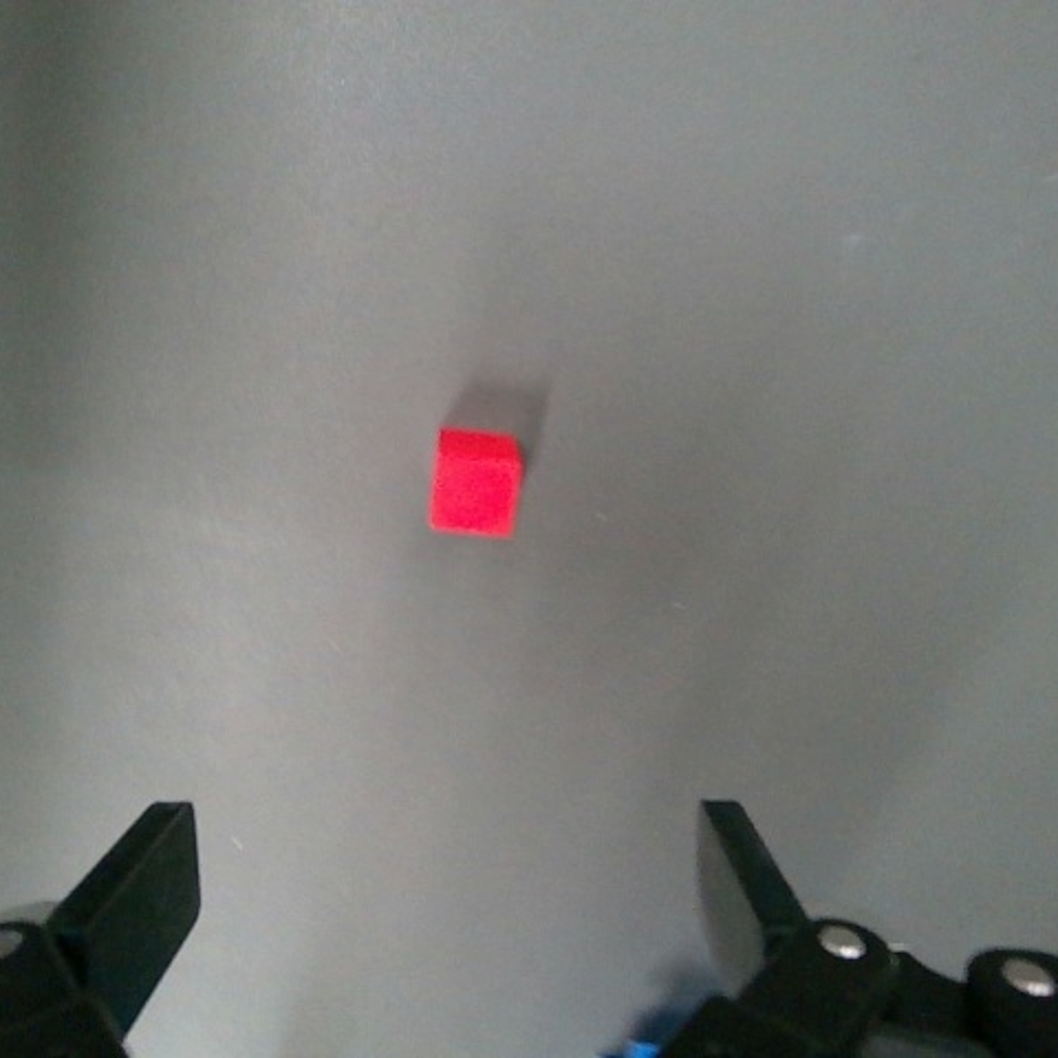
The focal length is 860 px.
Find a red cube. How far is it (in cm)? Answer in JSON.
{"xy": [477, 474], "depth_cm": 35.7}
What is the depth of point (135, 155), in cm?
33.4
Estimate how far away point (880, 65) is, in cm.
32.8
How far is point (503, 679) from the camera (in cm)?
44.6
